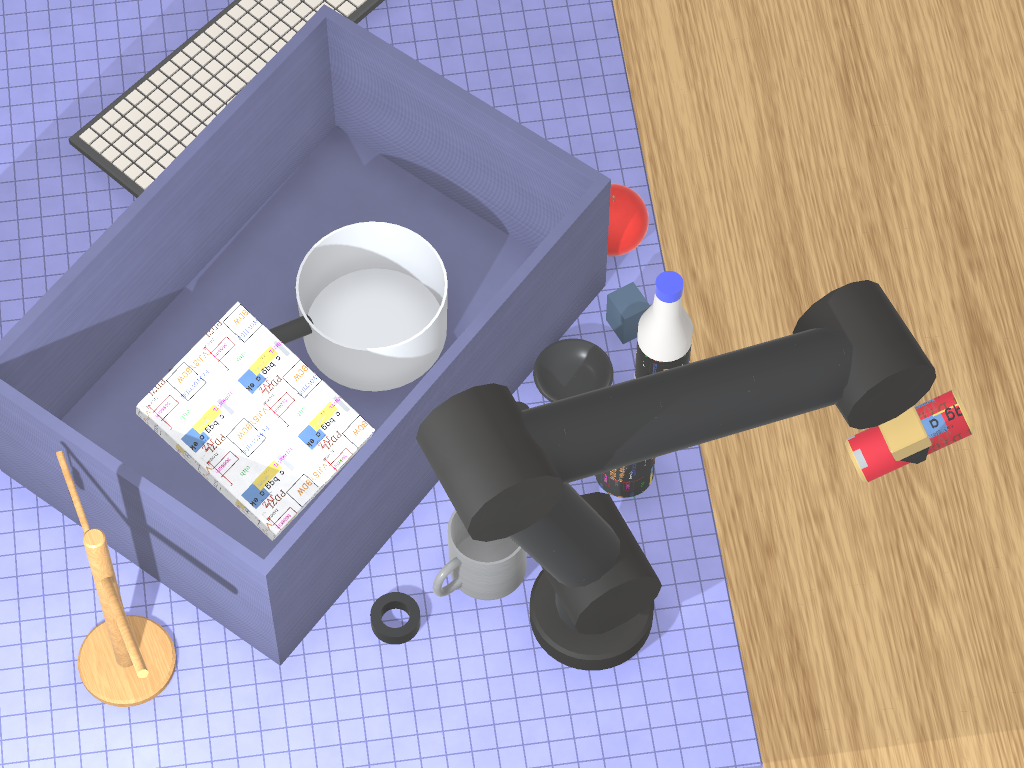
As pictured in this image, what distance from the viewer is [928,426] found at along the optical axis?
3.192 m

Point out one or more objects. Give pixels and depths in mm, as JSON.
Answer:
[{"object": "pot", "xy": [370, 306], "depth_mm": 3397}, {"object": "can", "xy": [936, 422], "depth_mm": 3191}]

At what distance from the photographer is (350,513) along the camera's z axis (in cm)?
310.3

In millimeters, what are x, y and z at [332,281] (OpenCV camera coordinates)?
(-207, -118, 3413)

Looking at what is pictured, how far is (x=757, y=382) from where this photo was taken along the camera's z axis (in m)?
2.869

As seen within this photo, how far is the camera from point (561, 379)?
3352 mm

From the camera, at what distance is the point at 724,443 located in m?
4.228

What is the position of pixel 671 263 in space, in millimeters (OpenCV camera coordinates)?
(236, -179, 4380)

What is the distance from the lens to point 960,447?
4.225 metres

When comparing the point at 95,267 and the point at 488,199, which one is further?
the point at 488,199

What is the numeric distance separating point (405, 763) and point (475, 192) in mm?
696

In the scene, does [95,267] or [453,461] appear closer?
[453,461]

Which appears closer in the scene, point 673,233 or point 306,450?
point 306,450

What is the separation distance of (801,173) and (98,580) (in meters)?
1.784

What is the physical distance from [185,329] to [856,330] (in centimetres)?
85.3

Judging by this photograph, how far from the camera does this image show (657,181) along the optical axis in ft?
14.609

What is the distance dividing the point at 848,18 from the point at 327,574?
1.801m

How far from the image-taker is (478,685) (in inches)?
124.71
